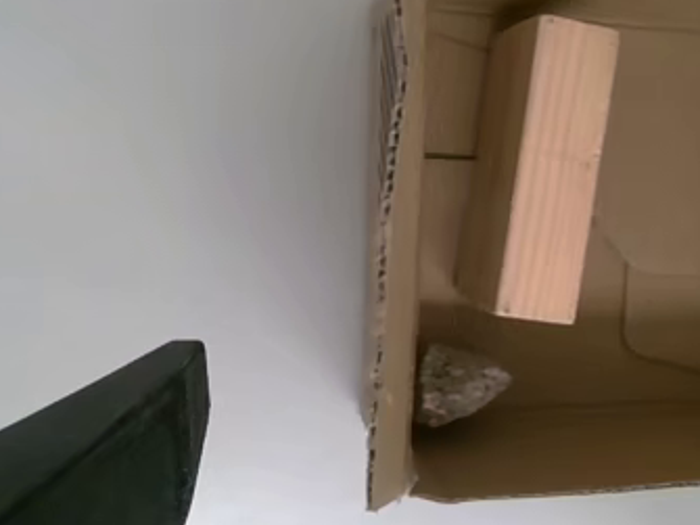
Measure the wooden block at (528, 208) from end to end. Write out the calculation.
True size ≈ 12.4 cm
Edges: (511, 317), (559, 17)
Size in pixels = √((559 − 511)² + (317 − 17)²) = 304 px
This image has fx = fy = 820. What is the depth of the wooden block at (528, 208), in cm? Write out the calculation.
Depth = focal length × true size ÷ size in pixels = 820 × 12.4 ÷ 304 = 33.4 cm
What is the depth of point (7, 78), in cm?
35.6
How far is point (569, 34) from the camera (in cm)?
33.4
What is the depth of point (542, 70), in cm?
33.3
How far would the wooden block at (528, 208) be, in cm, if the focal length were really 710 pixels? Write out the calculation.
Depth = focal length × true size ÷ size in pixels = 710 × 12.4 ÷ 304 = 29.0 cm
